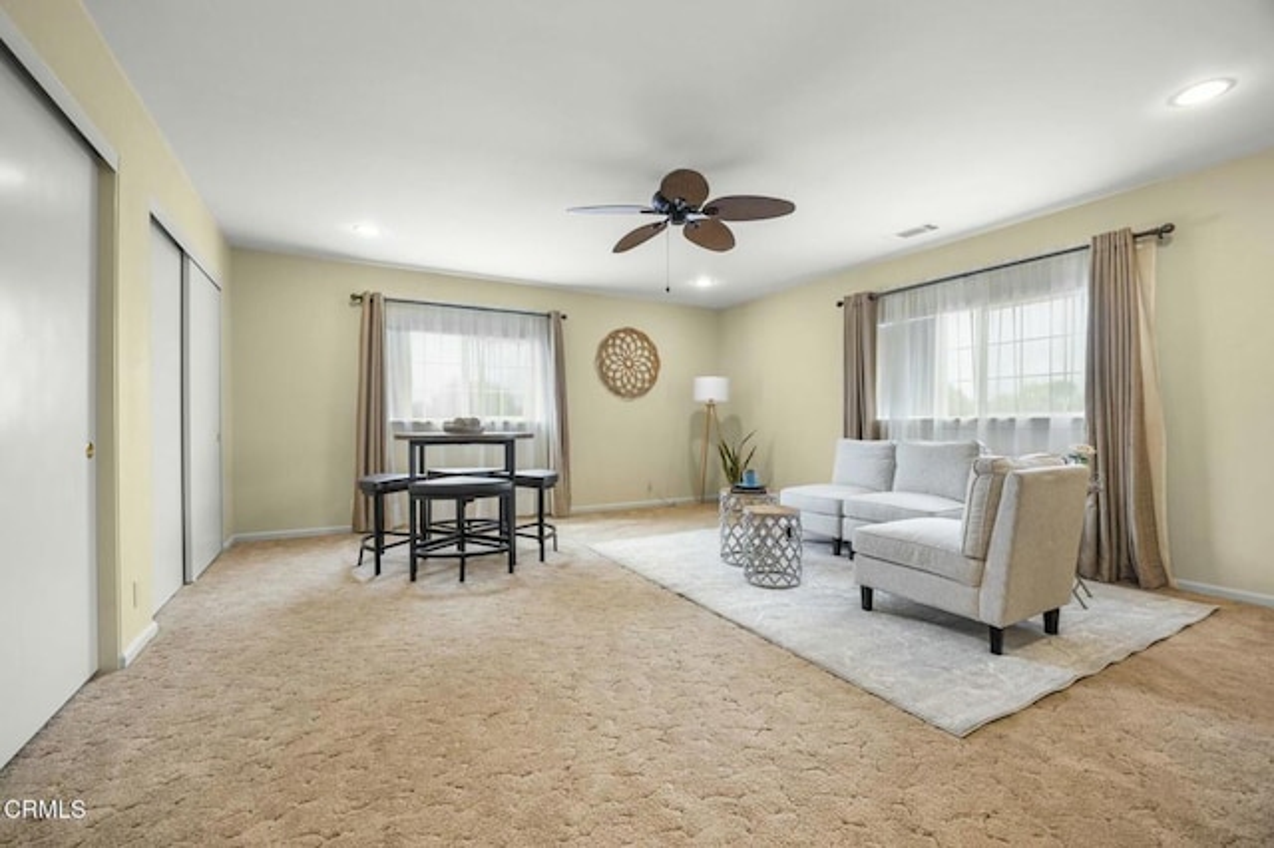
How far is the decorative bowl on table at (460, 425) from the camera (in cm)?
378.8
